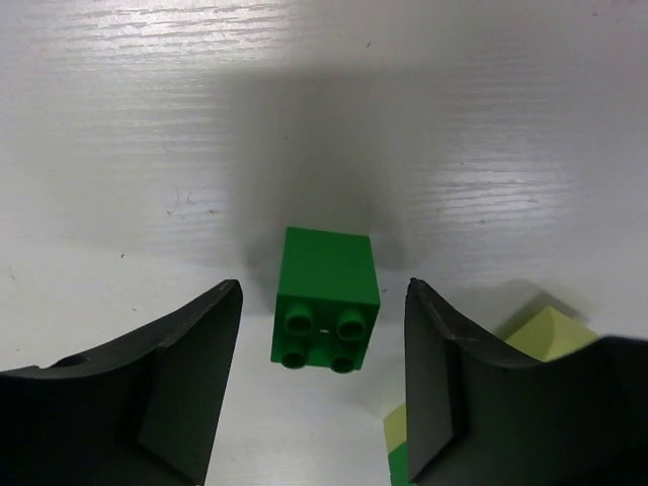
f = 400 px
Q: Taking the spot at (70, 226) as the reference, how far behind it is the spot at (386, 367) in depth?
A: About 5 cm.
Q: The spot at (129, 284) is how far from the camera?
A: Somewhere near 16 cm.
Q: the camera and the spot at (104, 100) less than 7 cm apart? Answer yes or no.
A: No.
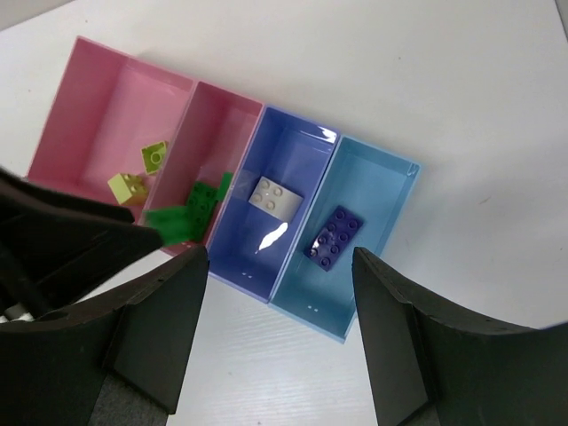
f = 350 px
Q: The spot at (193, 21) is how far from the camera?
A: Somewhere near 42 cm.
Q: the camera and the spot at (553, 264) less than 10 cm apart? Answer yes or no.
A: No.
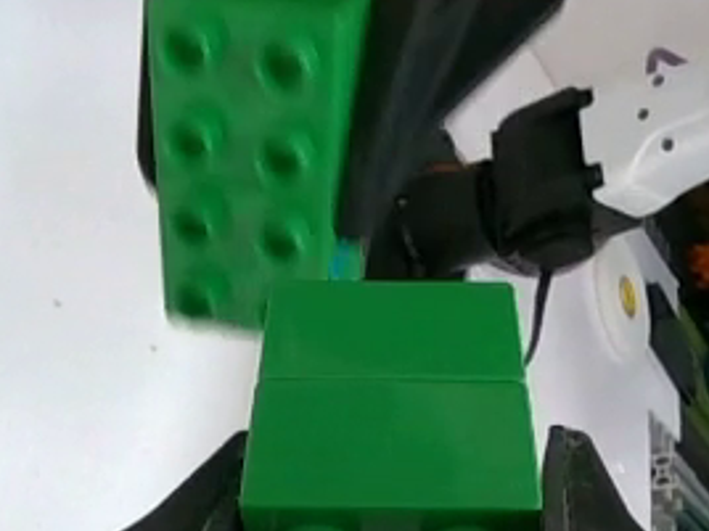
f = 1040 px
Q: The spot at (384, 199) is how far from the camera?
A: Somewhere near 19 cm.
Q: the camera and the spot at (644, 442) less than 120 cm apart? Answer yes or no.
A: Yes.
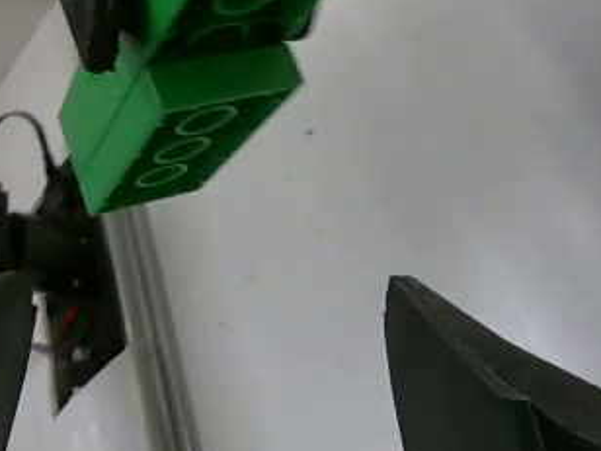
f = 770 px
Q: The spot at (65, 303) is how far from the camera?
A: Somewhere near 61 cm.
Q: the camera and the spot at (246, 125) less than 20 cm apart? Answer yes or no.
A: Yes.
